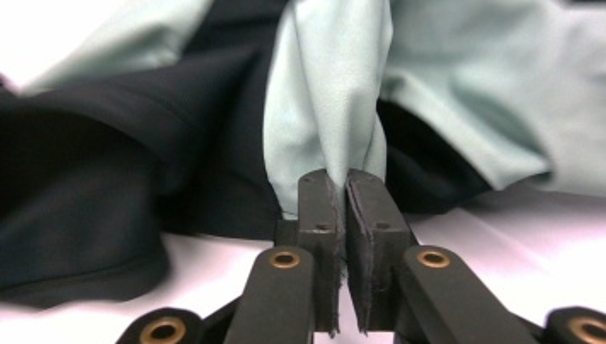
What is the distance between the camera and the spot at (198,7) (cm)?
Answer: 18.1
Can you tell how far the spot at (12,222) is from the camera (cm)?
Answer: 12.8
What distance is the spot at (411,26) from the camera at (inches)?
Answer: 5.1
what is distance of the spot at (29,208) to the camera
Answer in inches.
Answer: 5.1
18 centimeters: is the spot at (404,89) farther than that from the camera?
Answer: no
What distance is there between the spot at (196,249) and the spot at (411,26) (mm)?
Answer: 115
